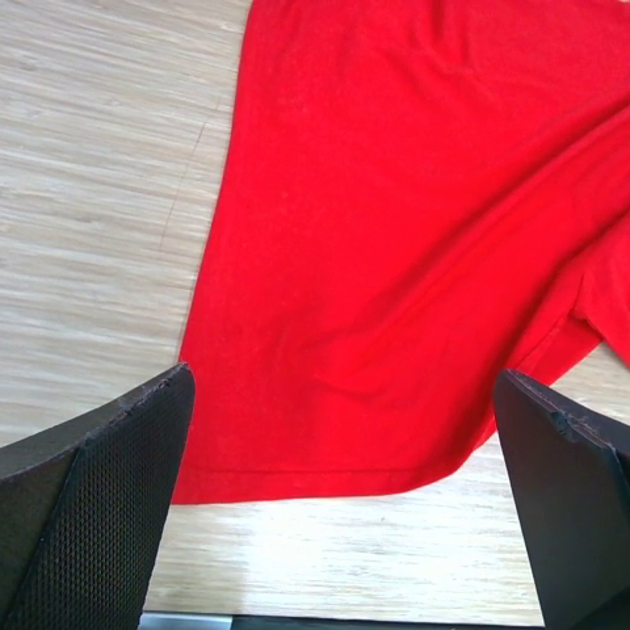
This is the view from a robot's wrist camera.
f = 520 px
[request] find the forward offset of the cloth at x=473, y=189 from the fingertips along the gripper's axis
(Unit: m)
[reply] roughly 0.269 metres
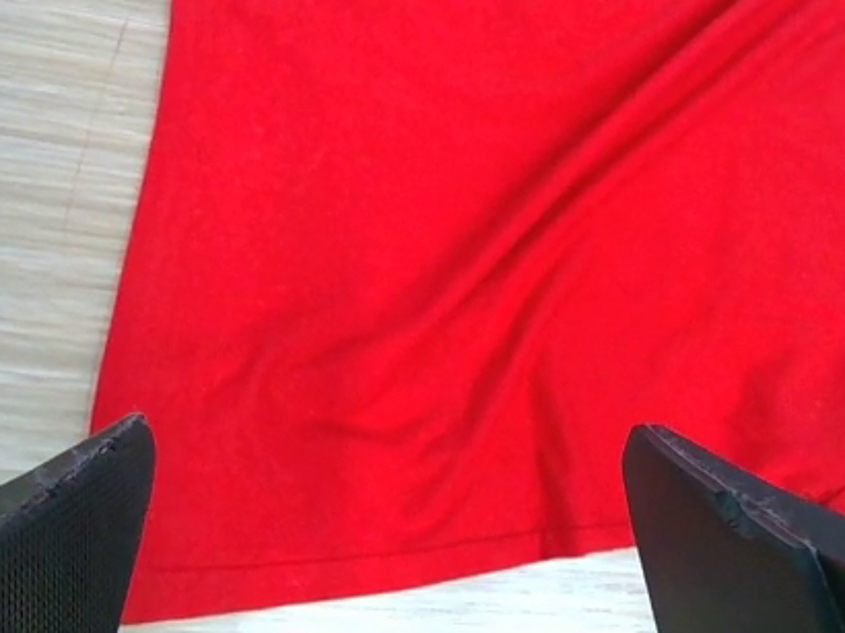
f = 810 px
[request] find the forward offset of the red t-shirt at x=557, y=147 from the fingertips along the gripper's axis
(Unit: m)
[reply] roughly 0.257 metres
